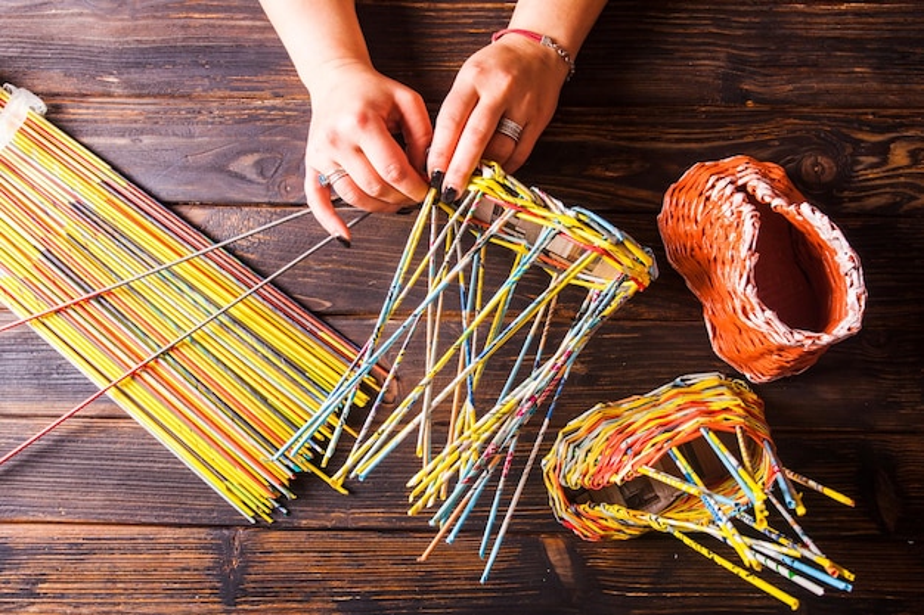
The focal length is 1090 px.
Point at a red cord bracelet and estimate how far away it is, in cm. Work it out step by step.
Position in the image: (540, 42)
Edge pixels: (499, 30), (573, 61)
Size in the image = √((573 − 499)² + (61 − 30)²) = 80 px
True size ≈ 7.2 cm
Depth = focal length × true size ÷ size in the image = 1090 × 7.2 ÷ 80 = 98.1 cm
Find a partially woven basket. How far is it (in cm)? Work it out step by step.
Position in the image: (690, 480)
Edge pixels: (563, 429), (852, 574)
Size in the image = √((852 − 563)² + (574 − 429)²) = 323 px
True size ≈ 27.0 cm
Depth = focal length × true size ÷ size in the image = 1090 × 27.0 ÷ 323 = 91.1 cm
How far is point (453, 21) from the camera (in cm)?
107.6
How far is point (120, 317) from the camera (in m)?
1.049
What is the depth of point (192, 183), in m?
1.079
